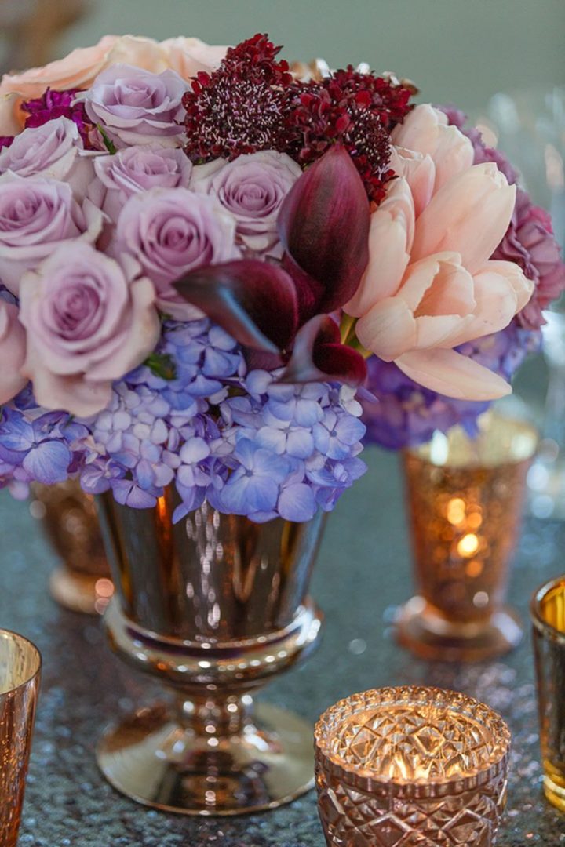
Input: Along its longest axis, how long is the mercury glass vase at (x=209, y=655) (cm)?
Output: Approx. 13.8 cm
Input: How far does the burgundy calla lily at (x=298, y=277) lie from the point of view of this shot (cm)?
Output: Approx. 72.2 cm
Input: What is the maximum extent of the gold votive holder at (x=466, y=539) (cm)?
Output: Approx. 13.0 cm
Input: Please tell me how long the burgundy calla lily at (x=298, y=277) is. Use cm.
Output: Approx. 8.6 cm
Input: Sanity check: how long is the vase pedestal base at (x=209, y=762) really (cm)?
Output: Approx. 9.9 cm
